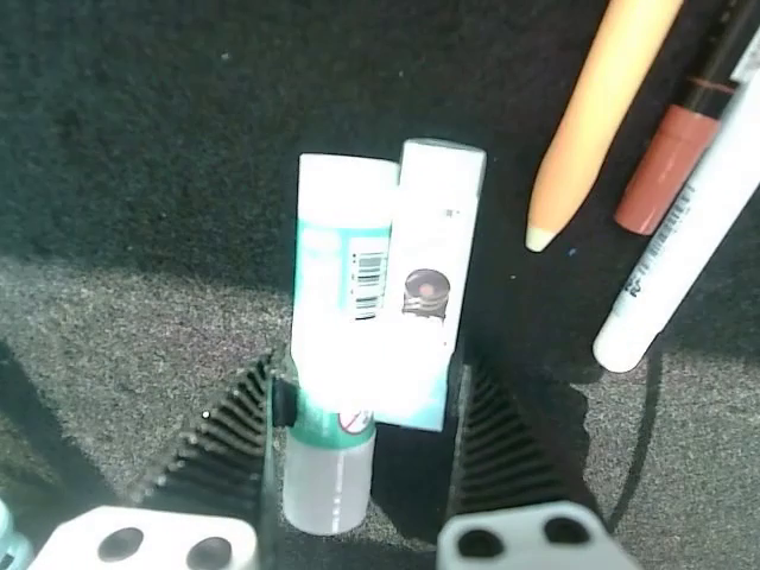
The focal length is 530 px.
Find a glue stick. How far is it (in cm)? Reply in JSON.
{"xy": [339, 309], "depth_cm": 11.5}
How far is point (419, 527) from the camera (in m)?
0.176
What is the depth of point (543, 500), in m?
0.086
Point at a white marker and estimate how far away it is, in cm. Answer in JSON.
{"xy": [683, 249], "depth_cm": 11.5}
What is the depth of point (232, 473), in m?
0.095
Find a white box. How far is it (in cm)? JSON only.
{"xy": [434, 309], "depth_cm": 11.6}
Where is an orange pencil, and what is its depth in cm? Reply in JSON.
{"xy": [594, 119], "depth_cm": 10.2}
